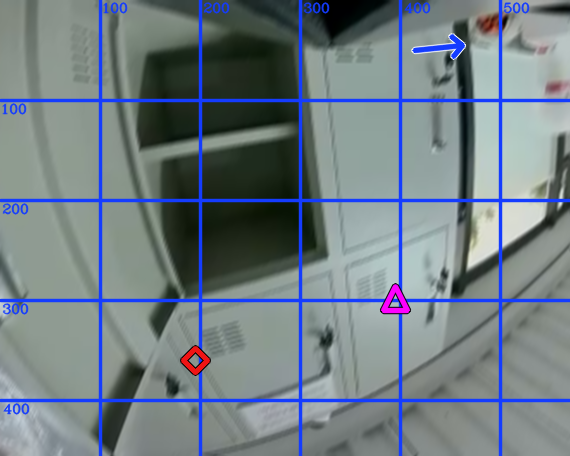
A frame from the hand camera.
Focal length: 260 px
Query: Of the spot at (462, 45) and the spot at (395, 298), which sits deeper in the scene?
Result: the spot at (462, 45)
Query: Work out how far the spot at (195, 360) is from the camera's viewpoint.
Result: about 18.2 in
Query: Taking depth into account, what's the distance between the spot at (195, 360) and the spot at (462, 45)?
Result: about 71.2 in
